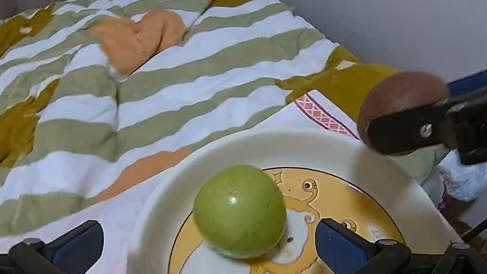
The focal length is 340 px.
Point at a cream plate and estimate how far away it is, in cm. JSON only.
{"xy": [163, 202], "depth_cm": 20.8}
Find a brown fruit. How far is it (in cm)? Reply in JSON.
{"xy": [404, 99], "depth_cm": 14.8}
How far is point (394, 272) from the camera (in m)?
0.08
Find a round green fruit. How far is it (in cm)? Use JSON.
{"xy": [240, 210], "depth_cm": 18.3}
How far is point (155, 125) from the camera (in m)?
0.57
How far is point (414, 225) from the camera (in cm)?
19.7
